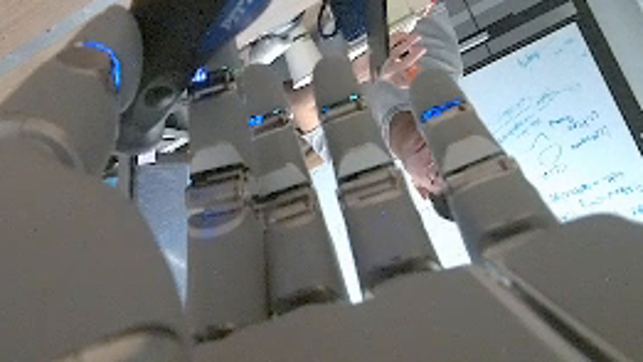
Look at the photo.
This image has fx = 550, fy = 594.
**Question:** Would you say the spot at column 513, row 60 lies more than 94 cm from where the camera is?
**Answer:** Yep

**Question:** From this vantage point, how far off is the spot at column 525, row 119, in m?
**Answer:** I'd say 2.086 m.

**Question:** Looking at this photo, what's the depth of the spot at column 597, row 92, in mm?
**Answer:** The spot at column 597, row 92 sits about 2079 mm away.

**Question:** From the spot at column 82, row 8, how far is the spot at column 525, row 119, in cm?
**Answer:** It comes to 195.1 cm.

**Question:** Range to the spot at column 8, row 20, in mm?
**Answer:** About 267 mm.

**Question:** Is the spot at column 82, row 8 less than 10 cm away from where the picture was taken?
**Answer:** Nope

